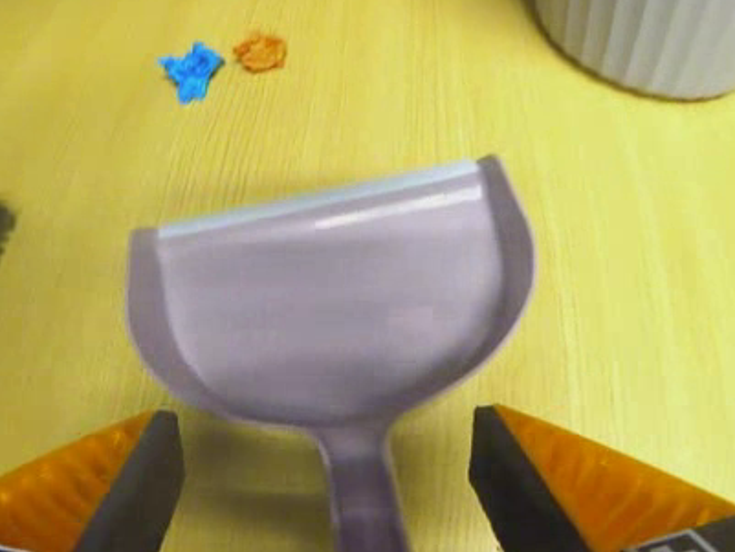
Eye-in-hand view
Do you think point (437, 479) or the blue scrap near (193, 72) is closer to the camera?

point (437, 479)

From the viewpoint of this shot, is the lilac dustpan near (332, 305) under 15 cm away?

No

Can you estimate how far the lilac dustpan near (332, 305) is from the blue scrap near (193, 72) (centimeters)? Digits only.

20.7

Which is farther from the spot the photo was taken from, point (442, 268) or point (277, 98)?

point (277, 98)

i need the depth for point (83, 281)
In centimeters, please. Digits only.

29.9

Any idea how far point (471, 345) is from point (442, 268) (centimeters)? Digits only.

4.5

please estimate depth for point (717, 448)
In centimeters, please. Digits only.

22.1

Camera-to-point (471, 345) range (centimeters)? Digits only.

25.3

